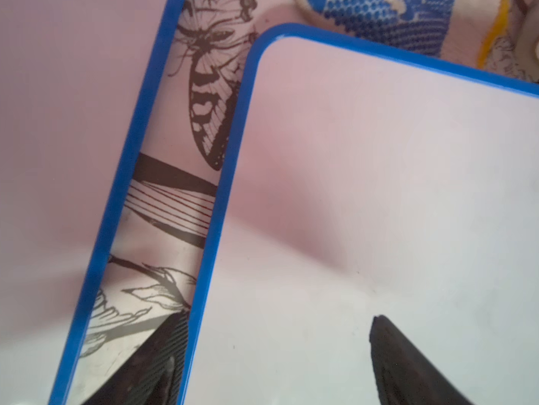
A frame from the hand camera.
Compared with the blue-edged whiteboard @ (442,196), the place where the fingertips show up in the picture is lower.
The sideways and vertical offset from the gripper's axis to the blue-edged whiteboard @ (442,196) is 76 millimetres right and 30 millimetres up.
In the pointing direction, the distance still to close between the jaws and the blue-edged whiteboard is 42 millimetres.
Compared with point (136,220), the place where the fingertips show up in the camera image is lower.
